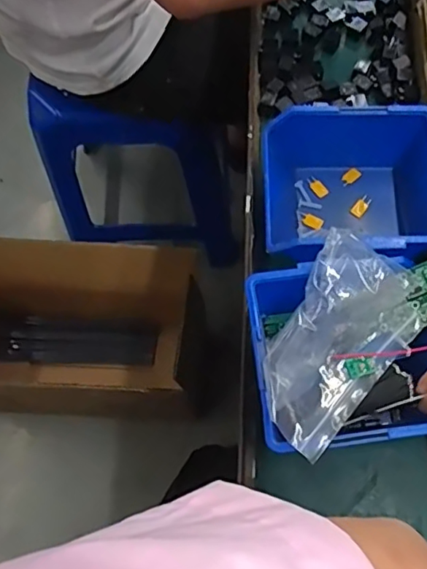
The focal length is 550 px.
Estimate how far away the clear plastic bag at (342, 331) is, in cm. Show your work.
Edges: (393, 260), (279, 432)
Actual size ≈ 13.3 cm
Size in pixels = √((393 − 279)² + (432 − 260)²) = 206 px
Distance = focal length × actual size ÷ size in pixels = 550 × 13.3 ÷ 206 = 35.5 cm
